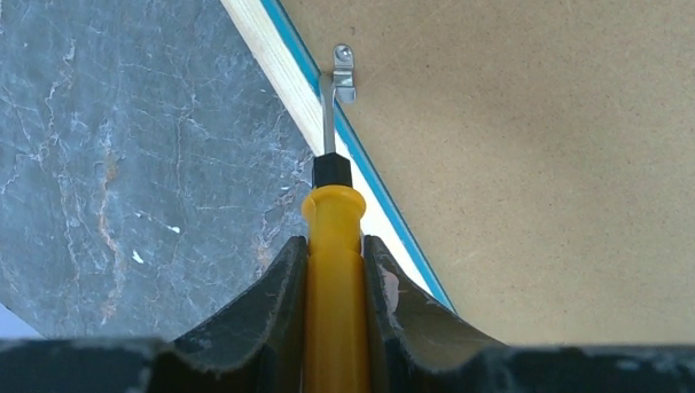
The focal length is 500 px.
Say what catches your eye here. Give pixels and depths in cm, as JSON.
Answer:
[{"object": "yellow screwdriver", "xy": [335, 233], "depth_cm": 13.3}]

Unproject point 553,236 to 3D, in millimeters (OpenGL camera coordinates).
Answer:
(83, -16, -202)

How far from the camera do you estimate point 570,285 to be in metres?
0.213

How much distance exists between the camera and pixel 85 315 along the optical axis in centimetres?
38.0

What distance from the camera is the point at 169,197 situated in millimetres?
275

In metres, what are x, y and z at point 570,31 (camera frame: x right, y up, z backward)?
(0.071, 0.053, -0.157)

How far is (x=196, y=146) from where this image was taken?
0.813 feet

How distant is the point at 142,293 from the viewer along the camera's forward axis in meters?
0.337

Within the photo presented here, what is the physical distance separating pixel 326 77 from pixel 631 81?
0.106 metres

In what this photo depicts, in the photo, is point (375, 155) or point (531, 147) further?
point (375, 155)

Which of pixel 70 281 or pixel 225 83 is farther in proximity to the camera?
pixel 70 281

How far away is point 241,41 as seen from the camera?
8.15 inches

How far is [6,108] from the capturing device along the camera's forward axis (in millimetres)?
276

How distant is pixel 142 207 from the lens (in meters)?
0.288

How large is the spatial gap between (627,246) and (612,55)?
7.8 centimetres

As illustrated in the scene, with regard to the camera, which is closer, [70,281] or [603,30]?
[603,30]

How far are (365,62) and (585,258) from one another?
0.390 ft

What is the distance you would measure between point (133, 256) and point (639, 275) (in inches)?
11.03
